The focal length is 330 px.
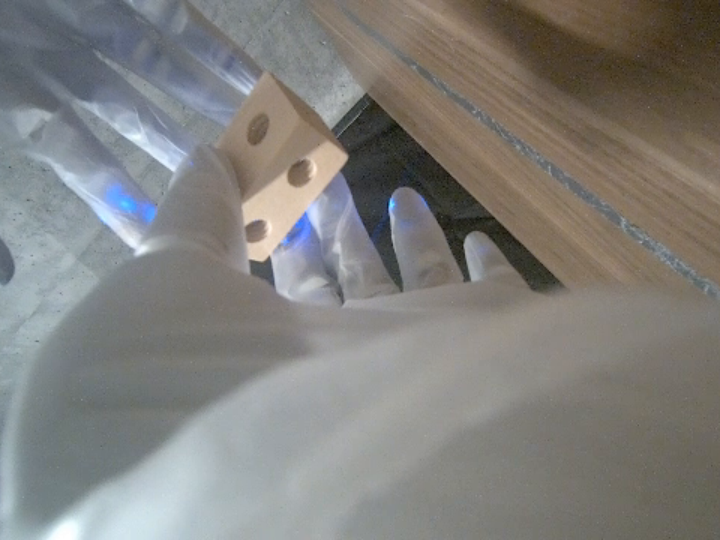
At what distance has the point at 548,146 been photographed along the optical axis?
0.24 m

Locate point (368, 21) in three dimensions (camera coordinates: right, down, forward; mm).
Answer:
(11, -265, 395)

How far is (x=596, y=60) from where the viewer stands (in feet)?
0.50

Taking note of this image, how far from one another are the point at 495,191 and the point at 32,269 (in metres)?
0.90

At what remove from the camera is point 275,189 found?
0.398 ft

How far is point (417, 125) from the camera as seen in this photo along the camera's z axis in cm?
54.8

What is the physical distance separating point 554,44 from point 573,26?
1.7 cm

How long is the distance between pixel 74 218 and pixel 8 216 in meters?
0.09

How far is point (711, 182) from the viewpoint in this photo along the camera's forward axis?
14.3 centimetres

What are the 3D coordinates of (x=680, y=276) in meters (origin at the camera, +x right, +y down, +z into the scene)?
(0.212, 0.004, 0.211)

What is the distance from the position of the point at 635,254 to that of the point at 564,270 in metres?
0.18

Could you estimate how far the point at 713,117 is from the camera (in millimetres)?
124

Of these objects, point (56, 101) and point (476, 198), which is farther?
point (476, 198)

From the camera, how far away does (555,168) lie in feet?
0.83

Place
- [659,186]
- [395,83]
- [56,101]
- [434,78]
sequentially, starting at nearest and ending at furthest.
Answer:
[56,101], [659,186], [434,78], [395,83]

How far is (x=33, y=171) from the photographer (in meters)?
0.61

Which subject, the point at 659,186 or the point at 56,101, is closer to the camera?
the point at 56,101
